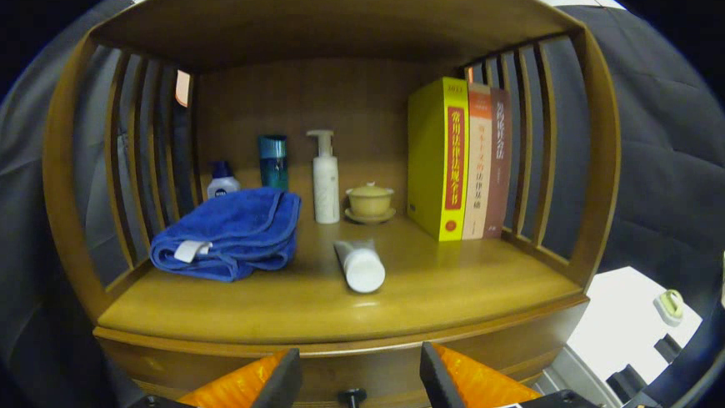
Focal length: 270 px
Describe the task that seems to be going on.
A gripper seems to be approaching a wooden shelf unit, perhaps to tidy its items or open the drawer.
So how far away from us is the wooden cabinet at pixel (337, 342) in this picture in centimeters? Roughly is fine. Write numbers in words.
nineteen centimetres
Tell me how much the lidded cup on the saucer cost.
Can't tell from the photo
What depth does the camera see the blue cap at pixel (220, 169) at in centimeters? Roughly is fine. Write numbers in words.
forty-seven centimetres
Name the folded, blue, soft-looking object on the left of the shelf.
A towel
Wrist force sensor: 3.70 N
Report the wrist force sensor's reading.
3.70 N
How far is the blue cap at pixel (220, 169) located from the wooden cabinet at pixel (337, 342) in centimeters? Roughly is fine. Write numbers in words.
forty-three centimetres
